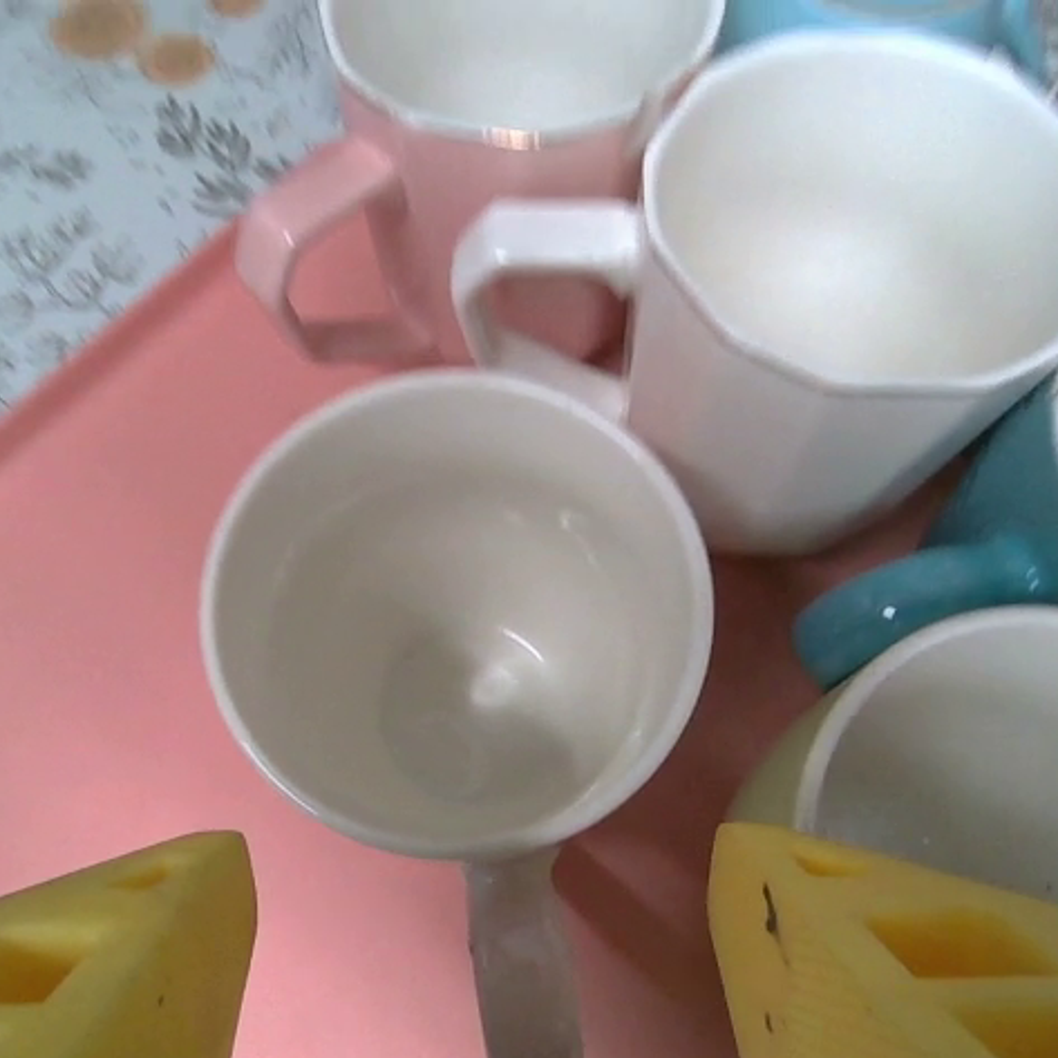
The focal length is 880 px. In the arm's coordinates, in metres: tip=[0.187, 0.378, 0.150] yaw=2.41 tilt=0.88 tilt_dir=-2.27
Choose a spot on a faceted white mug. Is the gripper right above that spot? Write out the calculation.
Faceted white mug: at (868, 249)
Going straight down, the gripper lands at: (489, 886)
Gap right in the image ~ 0.088 m
Gap up in the image ~ 0.131 m
Image right, in the arm's axes = (cos(yaw), sin(yaw)) = (cos(2.41), sin(2.41)) = (-0.744, 0.668)
Image up, in the arm's axes = (-sin(yaw), cos(yaw)) = (-0.668, -0.744)
Move = gap right * image right + gap up * image up = 0.088 * (-0.744, 0.668) + 0.131 * (-0.668, -0.744) = (-0.153, -0.039) m
Target = tip + move = (0.187, 0.378) + (-0.153, -0.039) = (0.034, 0.339) m
Length of the move = sqrt((-0.153)**2 + (-0.039)**2) = 0.158 m
Lined up (within 0.02 m)? 0.158 >= 0.02, so no
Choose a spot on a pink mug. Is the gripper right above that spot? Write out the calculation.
Pink mug: at (511, 68)
Going straight down, the gripper lands at: (489, 886)
Gap right in the image ~ 0.011 m
Gap up in the image ~ 0.188 m
Image right, in the arm's axes = (cos(yaw), sin(yaw)) = (cos(2.41), sin(2.41)) = (-0.744, 0.668)
Image up, in the arm's axes = (-sin(yaw), cos(yaw)) = (-0.668, -0.744)
Move = gap right * image right + gap up * image up = 0.011 * (-0.744, 0.668) + 0.188 * (-0.668, -0.744) = (-0.134, -0.133) m
Target = tip + move = (0.187, 0.378) + (-0.134, -0.133) = (0.053, 0.245) m
Length of the move = sqrt((-0.134)**2 + (-0.133)**2) = 0.189 m
Lined up (within 0.02 m)? 0.189 >= 0.02, so no
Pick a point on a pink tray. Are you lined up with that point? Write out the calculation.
Pink tray: at (21, 649)
Going straight down, the gripper lands at: (489, 886)
Gap right in the image ~ -0.130 m
Gap up in the image ~ 0.069 m
Image right, in the arm's axes = (cos(yaw), sin(yaw)) = (cos(2.41), sin(2.41)) = (-0.744, 0.668)
Image up, in the arm's axes = (-sin(yaw), cos(yaw)) = (-0.668, -0.744)
Move = gap right * image right + gap up * image up = -0.130 * (-0.744, 0.668) + 0.069 * (-0.668, -0.744) = (0.051, -0.138) m
Target = tip + move = (0.187, 0.378) + (0.051, -0.138) = (0.238, 0.240) m
Length of the move = sqrt(0.051**2 + (-0.138)**2) = 0.147 m
Lined up (within 0.02 m)? 0.147 >= 0.02, so no
